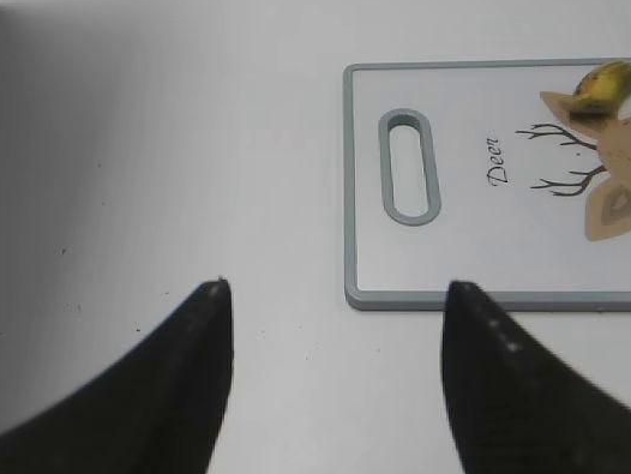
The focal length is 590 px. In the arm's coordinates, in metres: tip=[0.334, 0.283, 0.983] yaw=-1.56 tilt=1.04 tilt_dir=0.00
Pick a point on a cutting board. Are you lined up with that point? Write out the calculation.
Cutting board: pixel (516, 186)
Where the gripper would land if lowered vertically: below the image
Offset right in the image ≈ 0.136 m
Offset up in the image ≈ 0.207 m
Image right, in the arm's axes = (cos(yaw), sin(yaw)) = (cos(-1.56), sin(-1.56)) = (0.011, -1.000)
Image up, in the arm's axes = (-sin(yaw), cos(yaw)) = (1.000, 0.011)
Move = offset right × image right + offset up × image up = 0.136 × (0.011, -1.000) + 0.207 × (1.000, 0.011) = (0.208, -0.134) m
Goal = tip + move = (0.334, 0.283) + (0.208, -0.134) = (0.542, 0.149) m
Distance to move = √(0.208² + (-0.134)²) = 0.247 m
Lined up (within 0.02 m)? 0.247 ≥ 0.02, so no
